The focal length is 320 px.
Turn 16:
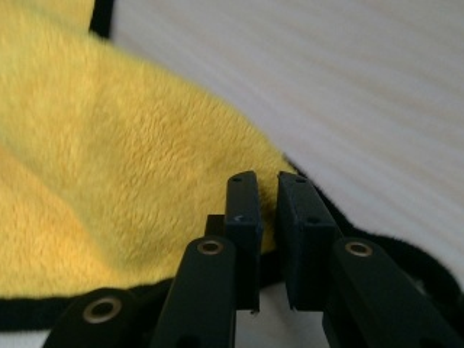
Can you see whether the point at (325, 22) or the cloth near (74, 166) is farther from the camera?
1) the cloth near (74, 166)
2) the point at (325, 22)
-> 2)
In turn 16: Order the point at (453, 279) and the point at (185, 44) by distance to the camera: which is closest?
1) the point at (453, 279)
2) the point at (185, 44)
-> 1)
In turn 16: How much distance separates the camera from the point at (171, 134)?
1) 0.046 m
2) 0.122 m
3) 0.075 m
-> 2)
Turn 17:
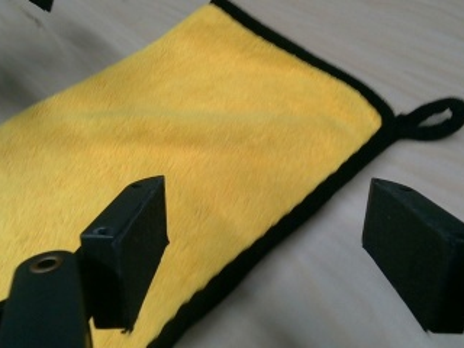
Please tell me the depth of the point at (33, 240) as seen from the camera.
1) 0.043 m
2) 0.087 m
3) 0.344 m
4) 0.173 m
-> 4)
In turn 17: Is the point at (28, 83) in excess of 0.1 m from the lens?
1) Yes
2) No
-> 1)
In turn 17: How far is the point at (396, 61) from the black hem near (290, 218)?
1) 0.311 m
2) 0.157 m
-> 2)
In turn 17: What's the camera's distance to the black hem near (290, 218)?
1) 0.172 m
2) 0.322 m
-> 1)
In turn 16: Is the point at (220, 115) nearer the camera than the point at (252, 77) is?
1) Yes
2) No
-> 1)
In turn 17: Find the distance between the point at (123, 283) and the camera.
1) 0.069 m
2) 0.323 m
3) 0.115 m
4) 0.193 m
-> 1)
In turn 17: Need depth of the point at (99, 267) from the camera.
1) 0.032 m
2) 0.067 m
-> 2)
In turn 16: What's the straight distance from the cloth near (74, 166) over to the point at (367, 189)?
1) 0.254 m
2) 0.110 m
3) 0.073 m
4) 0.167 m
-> 2)
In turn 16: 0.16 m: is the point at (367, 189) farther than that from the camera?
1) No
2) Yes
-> 1)
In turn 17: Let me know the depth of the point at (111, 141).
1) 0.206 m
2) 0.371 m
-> 1)
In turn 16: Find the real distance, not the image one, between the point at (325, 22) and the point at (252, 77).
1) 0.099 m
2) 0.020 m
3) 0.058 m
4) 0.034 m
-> 3)
